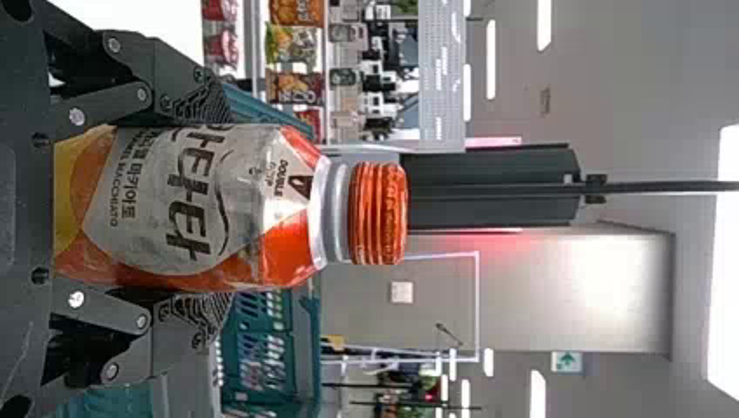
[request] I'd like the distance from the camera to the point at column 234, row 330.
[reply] 0.59 m
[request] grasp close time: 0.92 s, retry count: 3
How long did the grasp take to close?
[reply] The grasp took 0.92 s to close.
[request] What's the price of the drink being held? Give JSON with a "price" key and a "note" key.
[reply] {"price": null, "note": "can't tell from the photo"}
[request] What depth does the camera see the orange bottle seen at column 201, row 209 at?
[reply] 0.12 m
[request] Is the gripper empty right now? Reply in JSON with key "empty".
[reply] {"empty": false}
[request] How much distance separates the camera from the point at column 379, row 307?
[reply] 2.31 m
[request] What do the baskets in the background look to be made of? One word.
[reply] Plastic
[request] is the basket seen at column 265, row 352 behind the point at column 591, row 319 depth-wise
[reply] No
